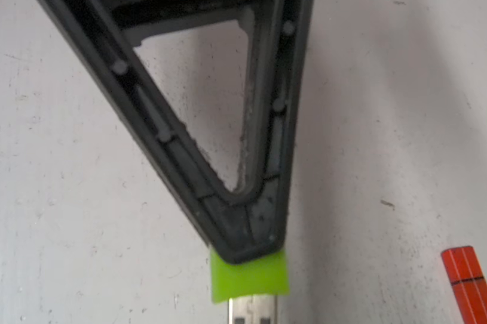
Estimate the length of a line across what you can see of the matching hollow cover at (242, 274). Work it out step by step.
Real size ≈ 1.8 cm
Endpoints: (211, 277), (287, 272)
Apparent size = √((287 − 211)² + (277 − 272)²) = 76 px
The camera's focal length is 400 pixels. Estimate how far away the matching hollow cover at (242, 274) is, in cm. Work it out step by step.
Distance = focal length × real size ÷ apparent size = 400 × 1.8 ÷ 76 = 9.5 cm
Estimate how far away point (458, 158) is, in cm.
25.0
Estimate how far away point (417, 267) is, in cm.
21.3
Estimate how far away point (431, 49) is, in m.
0.28
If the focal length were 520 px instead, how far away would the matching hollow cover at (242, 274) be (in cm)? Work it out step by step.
Distance = focal length × real size ÷ apparent size = 520 × 1.8 ÷ 76 = 12.3 cm
